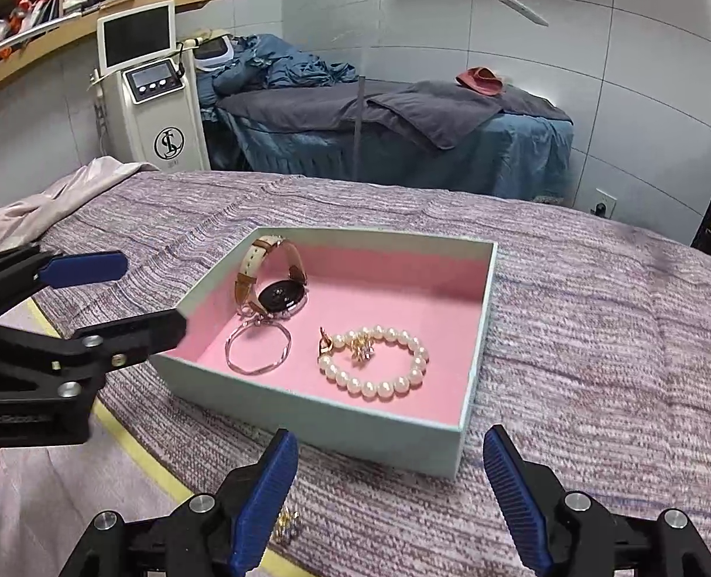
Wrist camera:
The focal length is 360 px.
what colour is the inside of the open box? pink
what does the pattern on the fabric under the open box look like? it has a streaky, mottled pattern of thin broken lines.
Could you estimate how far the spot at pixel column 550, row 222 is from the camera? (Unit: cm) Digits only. 34.2
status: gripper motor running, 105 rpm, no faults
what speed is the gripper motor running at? the gripper motor is running at 105 rpm.
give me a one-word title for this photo jewelry
